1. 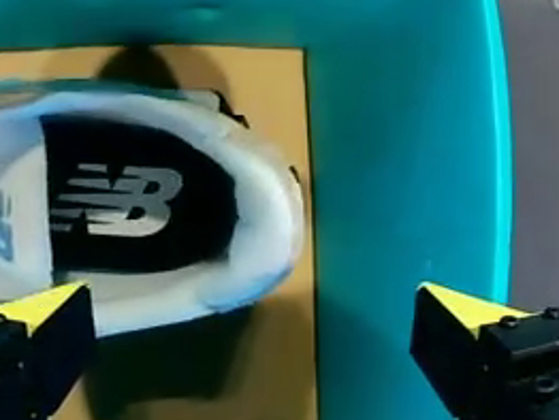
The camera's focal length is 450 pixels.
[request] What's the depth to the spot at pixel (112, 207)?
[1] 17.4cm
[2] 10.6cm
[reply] [1] 17.4cm
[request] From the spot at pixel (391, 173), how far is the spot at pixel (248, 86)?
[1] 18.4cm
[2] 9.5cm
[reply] [2] 9.5cm
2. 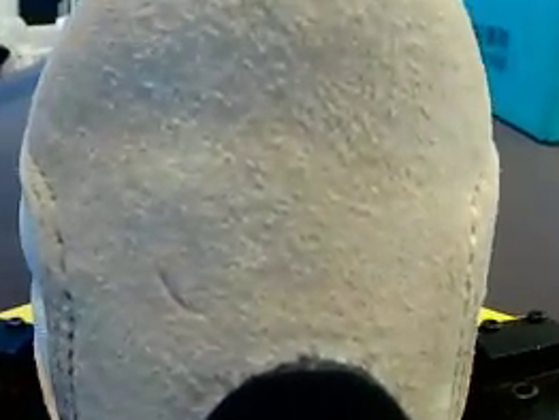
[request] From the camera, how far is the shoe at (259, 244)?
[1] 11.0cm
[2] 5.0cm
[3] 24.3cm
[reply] [2] 5.0cm
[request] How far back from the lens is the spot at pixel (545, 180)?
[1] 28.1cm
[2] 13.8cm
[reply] [1] 28.1cm
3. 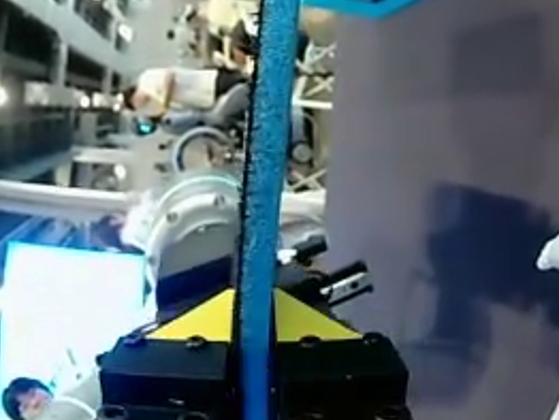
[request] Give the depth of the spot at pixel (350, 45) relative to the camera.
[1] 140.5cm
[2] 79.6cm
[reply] [2] 79.6cm
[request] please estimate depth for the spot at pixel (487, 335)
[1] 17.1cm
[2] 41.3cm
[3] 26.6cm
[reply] [2] 41.3cm
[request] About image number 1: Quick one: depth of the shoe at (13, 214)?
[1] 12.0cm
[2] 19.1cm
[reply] [1] 12.0cm
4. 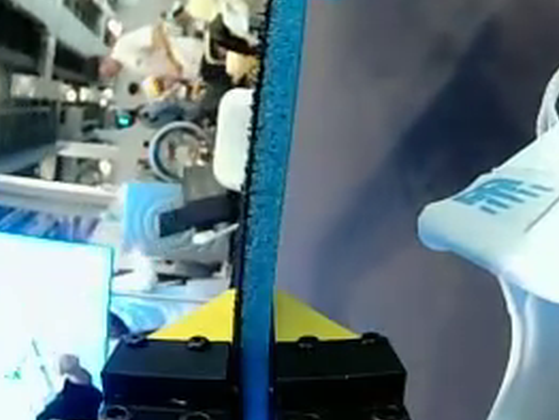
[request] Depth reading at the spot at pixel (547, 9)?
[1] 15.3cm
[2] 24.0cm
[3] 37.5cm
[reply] [2] 24.0cm
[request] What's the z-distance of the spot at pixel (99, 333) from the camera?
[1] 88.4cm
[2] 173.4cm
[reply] [2] 173.4cm
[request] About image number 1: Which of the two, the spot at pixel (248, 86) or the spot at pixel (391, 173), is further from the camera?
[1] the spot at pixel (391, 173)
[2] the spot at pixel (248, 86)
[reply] [2] the spot at pixel (248, 86)
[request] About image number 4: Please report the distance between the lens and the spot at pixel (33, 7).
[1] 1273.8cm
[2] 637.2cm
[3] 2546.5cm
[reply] [2] 637.2cm
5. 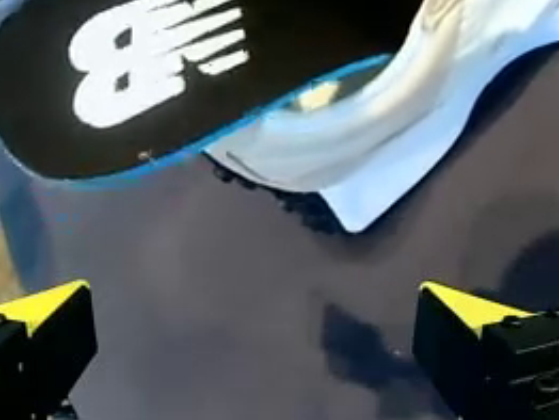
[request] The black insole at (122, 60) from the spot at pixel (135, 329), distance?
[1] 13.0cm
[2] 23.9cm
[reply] [2] 23.9cm
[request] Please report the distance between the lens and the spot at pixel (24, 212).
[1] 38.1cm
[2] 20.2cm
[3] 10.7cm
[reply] [1] 38.1cm
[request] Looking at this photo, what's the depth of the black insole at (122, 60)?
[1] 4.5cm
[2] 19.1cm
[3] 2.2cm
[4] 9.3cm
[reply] [4] 9.3cm
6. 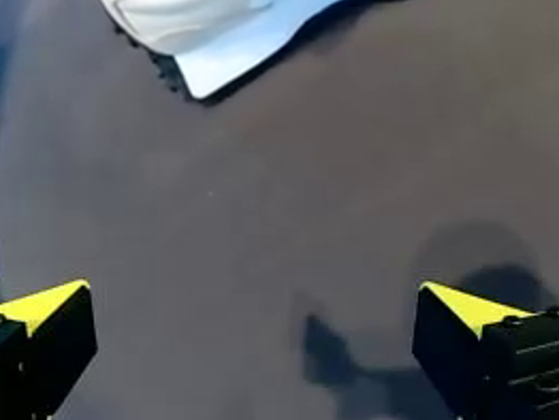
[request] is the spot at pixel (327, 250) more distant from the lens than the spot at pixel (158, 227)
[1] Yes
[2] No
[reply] [2] No
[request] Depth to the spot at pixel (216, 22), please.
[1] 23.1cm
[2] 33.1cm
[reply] [1] 23.1cm
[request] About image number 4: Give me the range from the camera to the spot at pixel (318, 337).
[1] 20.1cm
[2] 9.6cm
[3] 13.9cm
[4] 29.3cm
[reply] [2] 9.6cm
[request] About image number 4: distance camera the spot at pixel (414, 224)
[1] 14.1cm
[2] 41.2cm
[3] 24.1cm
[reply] [2] 41.2cm
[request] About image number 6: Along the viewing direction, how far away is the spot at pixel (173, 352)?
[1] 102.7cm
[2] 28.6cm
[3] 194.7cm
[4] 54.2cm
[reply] [2] 28.6cm
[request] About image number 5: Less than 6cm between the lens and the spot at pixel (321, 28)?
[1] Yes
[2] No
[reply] [2] No
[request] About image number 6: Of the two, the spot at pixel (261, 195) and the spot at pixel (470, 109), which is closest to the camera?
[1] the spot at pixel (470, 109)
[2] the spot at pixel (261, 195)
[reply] [1] the spot at pixel (470, 109)
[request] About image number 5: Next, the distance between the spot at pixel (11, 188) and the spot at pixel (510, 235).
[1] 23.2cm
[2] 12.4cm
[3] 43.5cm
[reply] [3] 43.5cm
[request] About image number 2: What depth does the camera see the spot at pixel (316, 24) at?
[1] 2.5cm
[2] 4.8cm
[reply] [2] 4.8cm
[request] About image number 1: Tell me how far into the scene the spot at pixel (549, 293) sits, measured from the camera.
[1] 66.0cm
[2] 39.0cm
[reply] [2] 39.0cm
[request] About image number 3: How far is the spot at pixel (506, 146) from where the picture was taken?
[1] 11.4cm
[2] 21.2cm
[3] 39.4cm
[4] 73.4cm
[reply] [3] 39.4cm
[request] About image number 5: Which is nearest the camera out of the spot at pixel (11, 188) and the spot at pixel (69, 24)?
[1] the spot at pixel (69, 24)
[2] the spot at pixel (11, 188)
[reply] [1] the spot at pixel (69, 24)
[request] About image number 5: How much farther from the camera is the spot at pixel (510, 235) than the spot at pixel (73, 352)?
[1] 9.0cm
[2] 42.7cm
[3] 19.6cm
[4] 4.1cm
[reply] [1] 9.0cm
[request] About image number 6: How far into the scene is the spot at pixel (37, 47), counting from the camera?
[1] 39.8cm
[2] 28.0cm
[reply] [1] 39.8cm
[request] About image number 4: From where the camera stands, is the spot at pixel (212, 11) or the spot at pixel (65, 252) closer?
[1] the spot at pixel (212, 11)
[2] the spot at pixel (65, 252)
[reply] [2] the spot at pixel (65, 252)
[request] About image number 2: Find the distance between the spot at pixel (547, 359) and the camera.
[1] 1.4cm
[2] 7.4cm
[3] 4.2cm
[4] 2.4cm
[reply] [2] 7.4cm
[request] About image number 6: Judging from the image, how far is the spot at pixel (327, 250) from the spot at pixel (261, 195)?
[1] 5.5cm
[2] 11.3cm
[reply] [1] 5.5cm
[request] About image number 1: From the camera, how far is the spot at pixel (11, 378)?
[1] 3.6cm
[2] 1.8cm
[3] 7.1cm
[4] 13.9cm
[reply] [3] 7.1cm
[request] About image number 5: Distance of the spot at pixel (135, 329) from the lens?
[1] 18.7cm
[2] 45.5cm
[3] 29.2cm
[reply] [3] 29.2cm
